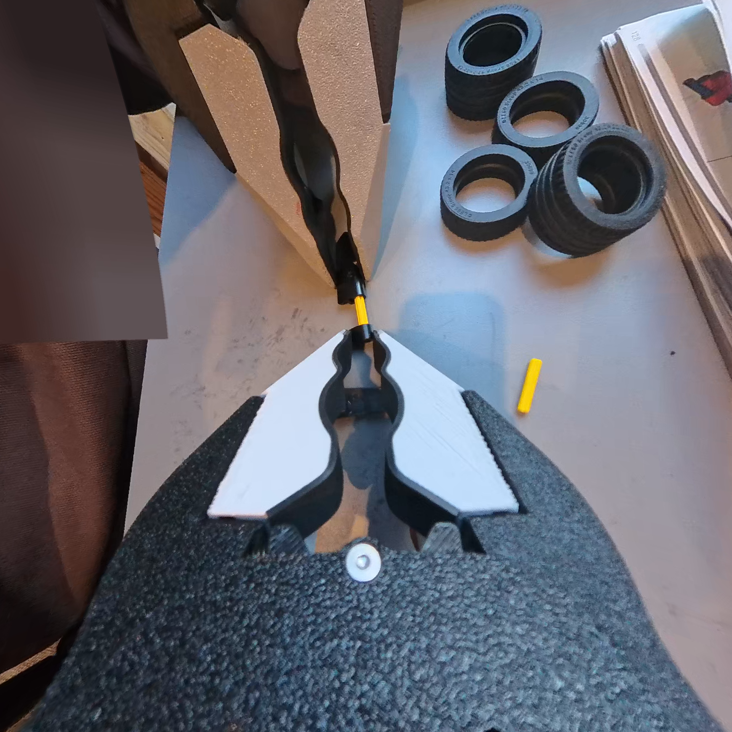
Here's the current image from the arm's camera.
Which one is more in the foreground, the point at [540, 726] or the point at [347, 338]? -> the point at [540, 726]
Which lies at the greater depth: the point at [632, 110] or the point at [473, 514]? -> the point at [632, 110]
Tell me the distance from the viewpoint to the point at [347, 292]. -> 155 mm
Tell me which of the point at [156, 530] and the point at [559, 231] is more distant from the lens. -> the point at [559, 231]
